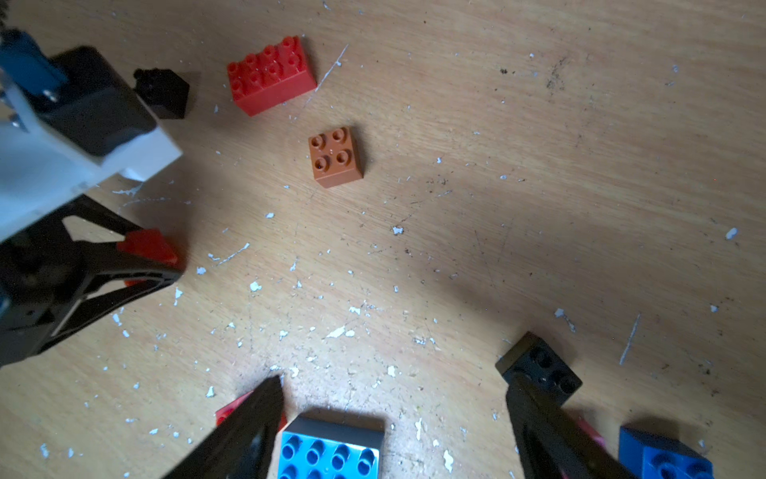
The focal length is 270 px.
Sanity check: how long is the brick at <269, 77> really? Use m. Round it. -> It comes to about 0.06m.
